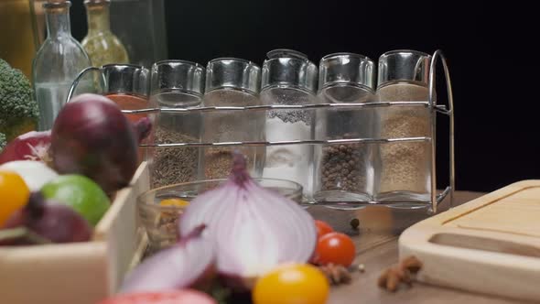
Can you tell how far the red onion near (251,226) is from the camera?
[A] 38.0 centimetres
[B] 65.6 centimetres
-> B
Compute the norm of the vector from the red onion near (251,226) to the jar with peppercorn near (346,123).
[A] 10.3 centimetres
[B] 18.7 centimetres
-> B
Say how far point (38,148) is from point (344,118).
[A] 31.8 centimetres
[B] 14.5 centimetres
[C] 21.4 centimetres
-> C
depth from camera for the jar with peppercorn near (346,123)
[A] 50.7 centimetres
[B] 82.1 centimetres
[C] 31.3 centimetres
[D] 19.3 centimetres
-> B
